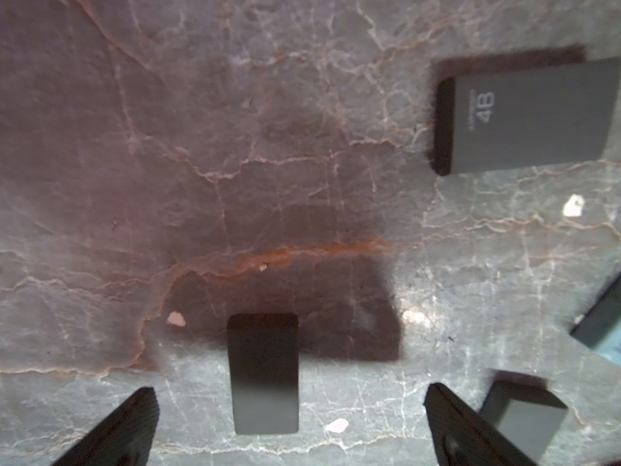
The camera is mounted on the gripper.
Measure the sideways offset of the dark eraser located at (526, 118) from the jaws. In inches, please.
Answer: Right by 2.5 inches.
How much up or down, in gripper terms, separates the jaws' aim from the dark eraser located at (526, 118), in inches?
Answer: Up by 3.3 inches.
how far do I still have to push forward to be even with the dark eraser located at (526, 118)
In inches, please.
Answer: 0.8 inches.
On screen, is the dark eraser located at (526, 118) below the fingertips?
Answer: No.
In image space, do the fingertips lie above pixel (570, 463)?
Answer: Yes.
